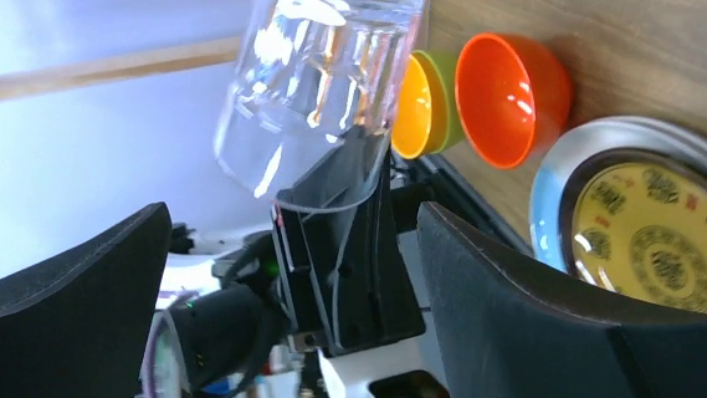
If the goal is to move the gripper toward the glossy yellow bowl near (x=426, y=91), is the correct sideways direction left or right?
right

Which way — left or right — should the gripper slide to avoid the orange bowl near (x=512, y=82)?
left

